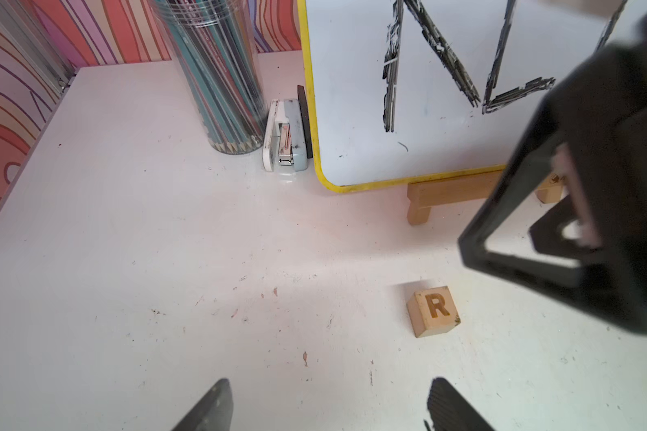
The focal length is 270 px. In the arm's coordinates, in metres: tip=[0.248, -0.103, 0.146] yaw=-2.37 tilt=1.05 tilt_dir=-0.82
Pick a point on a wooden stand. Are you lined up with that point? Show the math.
Wooden stand: at (439, 192)
Where the gripper would land if lowered straight down: (324, 415)
Offset right in the image ~ 0.101 m
Offset up in the image ~ 0.158 m
Image right, in the arm's axes = (cos(yaw), sin(yaw)) = (cos(-2.37), sin(-2.37)) = (-0.717, -0.697)
Image up, in the arm's axes = (-sin(yaw), cos(yaw)) = (0.697, -0.717)
Move = offset right * image right + offset up * image up = 0.101 * (-0.717, -0.697) + 0.158 * (0.697, -0.717) = (0.038, -0.184) m
New position = tip + move = (0.248, -0.103) + (0.038, -0.184) = (0.286, -0.287) m
Length of the move = sqrt(0.038**2 + (-0.184)**2) = 0.188 m
Lined up (within 0.02 m)? 0.188 >= 0.02, so no
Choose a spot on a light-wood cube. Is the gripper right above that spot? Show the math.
Light-wood cube: at (430, 304)
Where the gripper would land if lowered straight down: (324, 415)
Offset right in the image ~ 0.083 m
Offset up in the image ~ 0.070 m
Image right, in the arm's axes = (cos(yaw), sin(yaw)) = (cos(-2.37), sin(-2.37)) = (-0.717, -0.697)
Image up, in the arm's axes = (-sin(yaw), cos(yaw)) = (0.697, -0.717)
Move = offset right * image right + offset up * image up = 0.083 * (-0.717, -0.697) + 0.070 * (0.697, -0.717) = (-0.011, -0.108) m
New position = tip + move = (0.248, -0.103) + (-0.011, -0.108) = (0.237, -0.211) m
Length of the move = sqrt((-0.011)**2 + (-0.108)**2) = 0.109 m
Lined up (within 0.02 m)? 0.109 >= 0.02, so no
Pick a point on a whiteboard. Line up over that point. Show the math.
Whiteboard: at (447, 139)
Where the gripper would land if lowered straight down: (324, 415)
Offset right in the image ~ 0.104 m
Offset up in the image ~ 0.189 m
Image right, in the arm's axes = (cos(yaw), sin(yaw)) = (cos(-2.37), sin(-2.37)) = (-0.717, -0.697)
Image up, in the arm's axes = (-sin(yaw), cos(yaw)) = (0.697, -0.717)
Move = offset right * image right + offset up * image up = 0.104 * (-0.717, -0.697) + 0.189 * (0.697, -0.717) = (0.057, -0.208) m
New position = tip + move = (0.248, -0.103) + (0.057, -0.208) = (0.305, -0.311) m
Length of the move = sqrt(0.057**2 + (-0.208)**2) = 0.216 m
Lined up before the move (within 0.02 m)? 0.216 >= 0.02, so no
